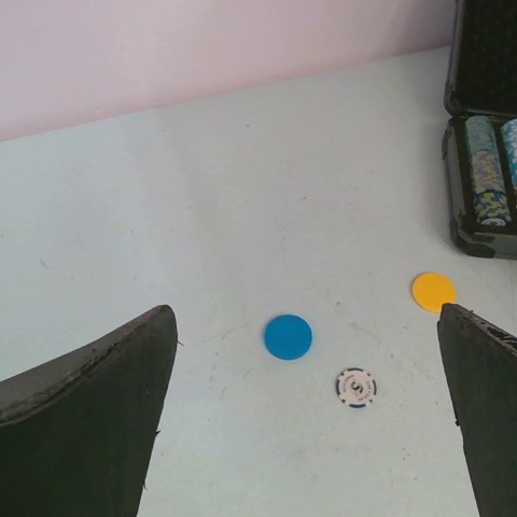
The approach depth from the fingertips to the blue disc at (288,336) is about 166 mm.
Relative to the gripper, the blue disc at (288,336) is on the left.
